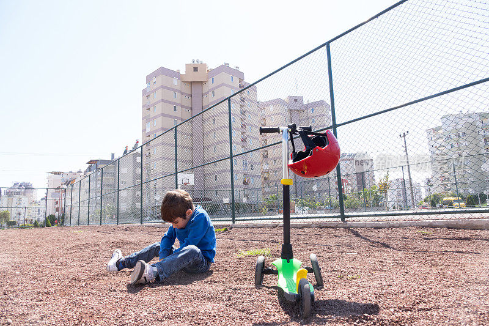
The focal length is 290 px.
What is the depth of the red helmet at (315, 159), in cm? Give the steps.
Edges: (296, 174), (335, 137)
Physical size ≈ 28.1 cm
Size in the image = √((335 − 296)² + (174 − 137)²) = 54 px
Depth = focal length × physical size / size in the image = 290 × 28.1 / 54 = 150.9 cm
